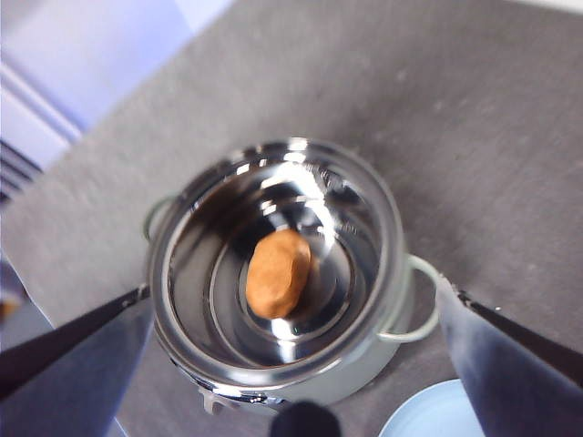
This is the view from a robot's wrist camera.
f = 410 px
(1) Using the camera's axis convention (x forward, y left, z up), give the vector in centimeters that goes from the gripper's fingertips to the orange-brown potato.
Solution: (25.0, 1.7, -1.6)
